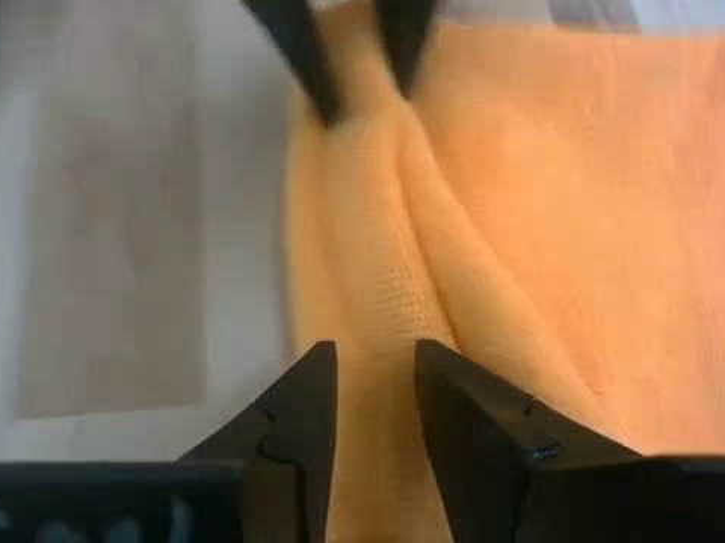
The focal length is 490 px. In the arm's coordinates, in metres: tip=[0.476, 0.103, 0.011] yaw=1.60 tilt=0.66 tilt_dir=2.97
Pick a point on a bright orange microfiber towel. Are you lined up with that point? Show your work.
Bright orange microfiber towel: at (547, 216)
Spot straight below the gripper: (354, 367)
Offset right in the image ≈ 0.060 m
Offset up in the image ≈ 0.047 m
Image right, in the arm's axes = (cos(yaw), sin(yaw)) = (cos(1.60), sin(1.60)) = (-0.029, 1.000)
Image up, in the arm's axes = (-sin(yaw), cos(yaw)) = (-1.000, -0.029)
Move = offset right · image right + offset up · image up = 0.060 · (-0.029, 1.000) + 0.047 · (-1.000, -0.029) = (-0.049, 0.059) m
Goal = tip + move = (0.476, 0.103) + (-0.049, 0.059) = (0.427, 0.162) m
Length of the move = √((-0.049)² + 0.059²) = 0.077 m
Lined up (within 0.02 m)? 0.077 ≥ 0.02, so no
